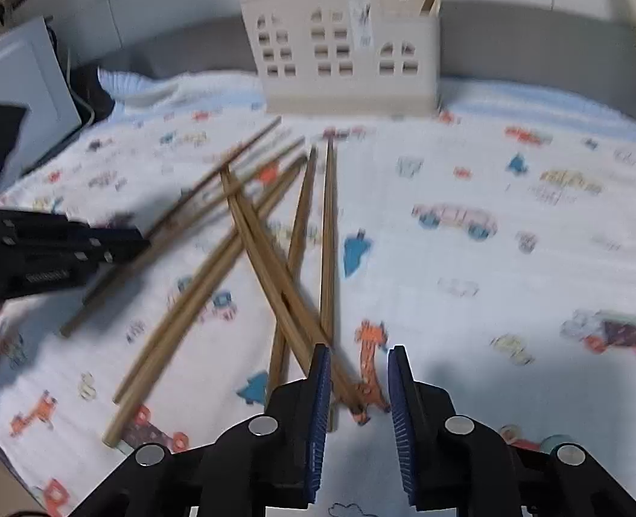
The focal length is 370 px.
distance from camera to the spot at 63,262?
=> Approximately 7 inches.
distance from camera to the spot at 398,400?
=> Approximately 4 inches.
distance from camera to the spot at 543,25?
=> Approximately 12 inches.
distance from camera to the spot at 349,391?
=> Approximately 6 inches.
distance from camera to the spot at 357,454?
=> Approximately 6 inches.
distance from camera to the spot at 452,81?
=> Approximately 15 inches.
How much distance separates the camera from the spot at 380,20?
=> Approximately 11 inches.
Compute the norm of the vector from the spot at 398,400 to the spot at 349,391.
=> Approximately 3 inches.
